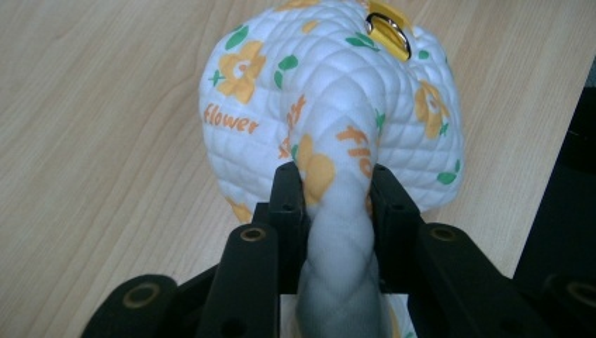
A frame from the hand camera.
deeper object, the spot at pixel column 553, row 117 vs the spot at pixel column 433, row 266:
the spot at pixel column 553, row 117
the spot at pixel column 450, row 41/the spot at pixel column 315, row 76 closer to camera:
the spot at pixel column 315, row 76
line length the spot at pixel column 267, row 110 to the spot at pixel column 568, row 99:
8.3 inches
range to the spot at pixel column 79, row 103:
8.5 inches
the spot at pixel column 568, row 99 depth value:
7.9 inches
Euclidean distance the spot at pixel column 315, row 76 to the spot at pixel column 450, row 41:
6.7 inches
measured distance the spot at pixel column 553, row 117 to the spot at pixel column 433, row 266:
8.0 inches
